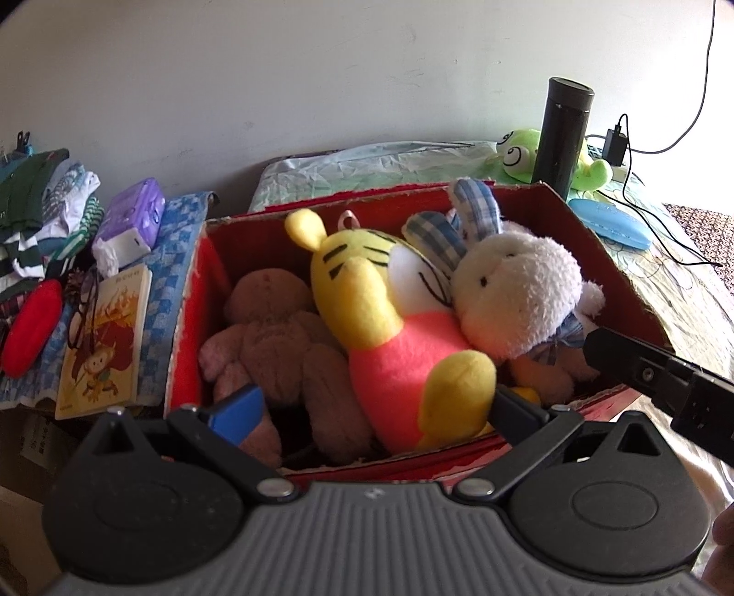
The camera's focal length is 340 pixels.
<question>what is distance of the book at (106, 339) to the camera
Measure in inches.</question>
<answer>Around 12.2 inches.</answer>
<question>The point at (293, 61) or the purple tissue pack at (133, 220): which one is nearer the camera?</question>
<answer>The purple tissue pack at (133, 220).</answer>
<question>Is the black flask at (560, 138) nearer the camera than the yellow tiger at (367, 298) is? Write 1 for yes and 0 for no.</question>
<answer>0</answer>
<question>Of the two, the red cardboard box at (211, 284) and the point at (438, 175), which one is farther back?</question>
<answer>The point at (438, 175).</answer>
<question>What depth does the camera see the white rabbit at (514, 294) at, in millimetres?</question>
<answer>Around 167 millimetres.</answer>
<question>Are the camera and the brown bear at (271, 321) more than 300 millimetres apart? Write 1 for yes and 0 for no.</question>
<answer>0</answer>
